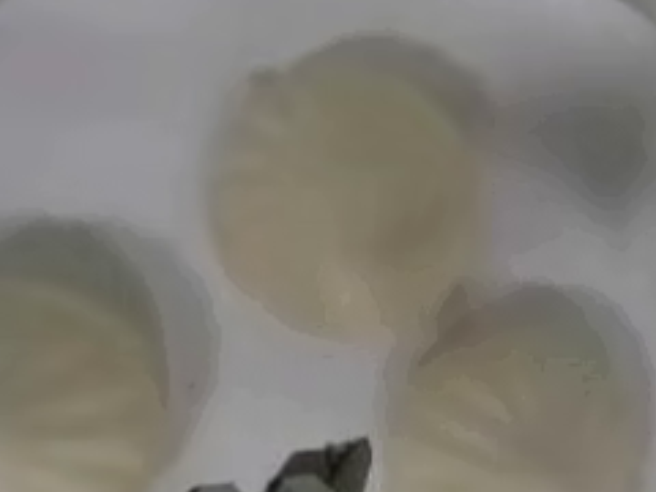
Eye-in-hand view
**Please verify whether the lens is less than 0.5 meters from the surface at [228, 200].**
Yep.

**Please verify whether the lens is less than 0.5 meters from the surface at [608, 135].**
Yep.

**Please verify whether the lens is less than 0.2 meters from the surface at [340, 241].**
Nope.

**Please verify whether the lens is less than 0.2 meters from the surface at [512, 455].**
Nope.

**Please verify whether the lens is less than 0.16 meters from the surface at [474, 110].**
Nope.

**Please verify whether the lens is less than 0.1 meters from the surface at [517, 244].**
Nope.

